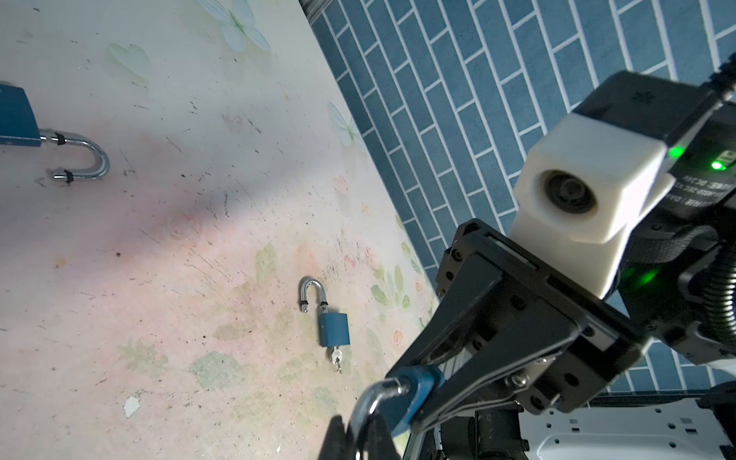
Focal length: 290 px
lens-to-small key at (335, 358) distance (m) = 0.35
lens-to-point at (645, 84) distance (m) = 0.09
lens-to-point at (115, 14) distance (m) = 0.29
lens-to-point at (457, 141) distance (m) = 0.63
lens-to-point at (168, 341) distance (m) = 0.22
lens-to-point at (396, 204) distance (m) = 0.73
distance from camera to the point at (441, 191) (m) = 0.67
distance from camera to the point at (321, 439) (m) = 0.30
